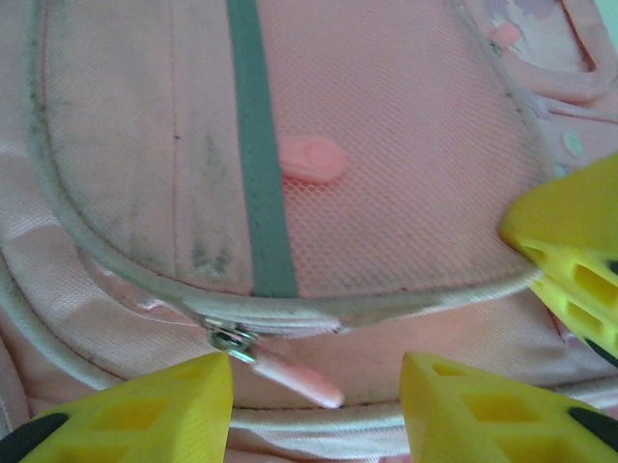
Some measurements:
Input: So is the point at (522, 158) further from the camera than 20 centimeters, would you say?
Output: No
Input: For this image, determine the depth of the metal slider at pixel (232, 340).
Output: 9.6 centimeters
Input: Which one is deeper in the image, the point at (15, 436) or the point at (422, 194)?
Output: The point at (422, 194)
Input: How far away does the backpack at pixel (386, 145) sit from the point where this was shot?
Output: 11.2 centimeters
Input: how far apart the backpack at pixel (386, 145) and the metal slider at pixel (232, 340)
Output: 7.0 centimeters
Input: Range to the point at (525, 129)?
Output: 12.6 centimeters
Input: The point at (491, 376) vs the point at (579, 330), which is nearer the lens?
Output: The point at (491, 376)
